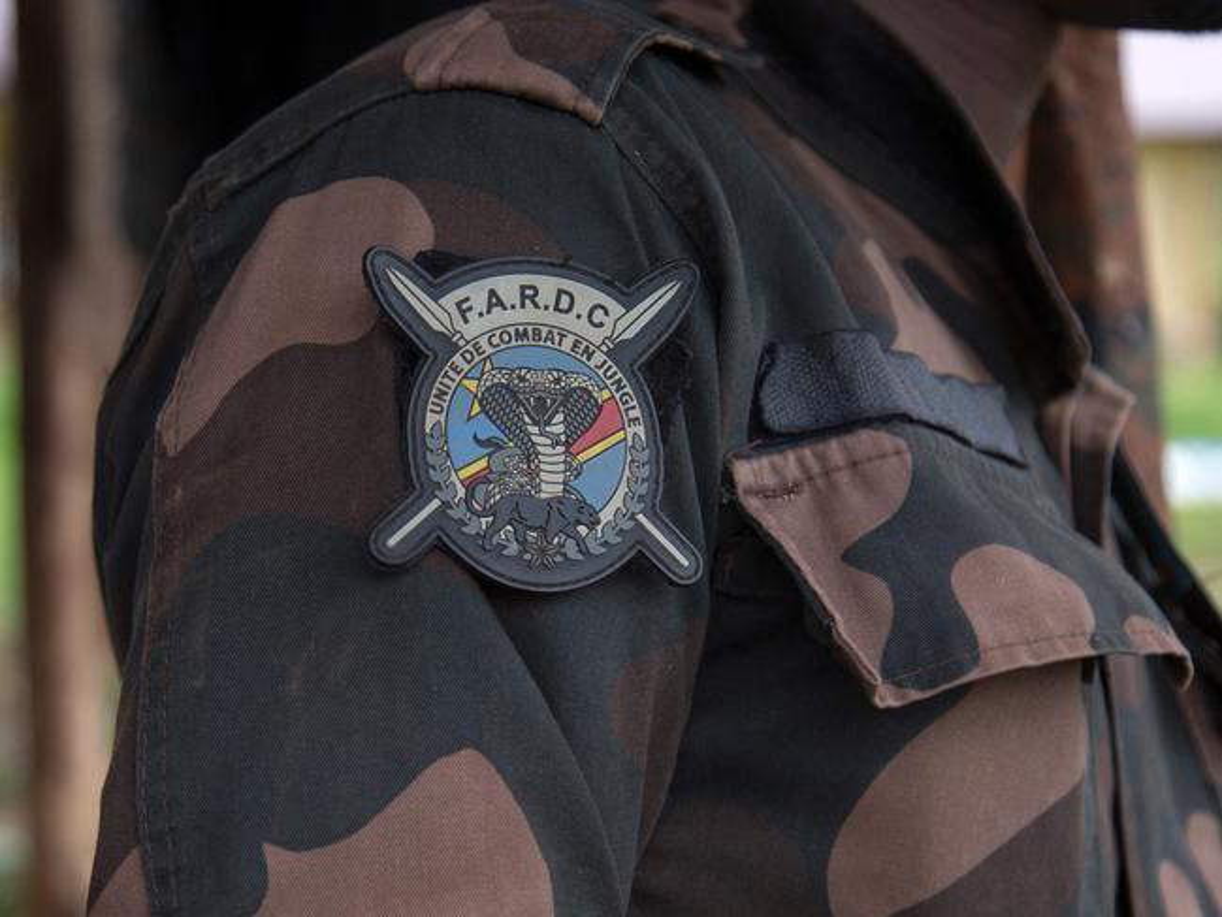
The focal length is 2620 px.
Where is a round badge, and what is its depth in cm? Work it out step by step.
Pixel: (531, 418)
Endpoints: (498, 260), (565, 588)
Span in pixels = sqrt((565 - 498)^2 + (588 - 260)^2) = 335 px
Actual span: about 8.3 cm
Depth = focal length * actual span / span in pixels = 2620 * 8.3 / 335 = 64.9 cm
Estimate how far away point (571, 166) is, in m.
0.68
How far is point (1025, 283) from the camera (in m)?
0.85
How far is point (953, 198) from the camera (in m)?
0.84
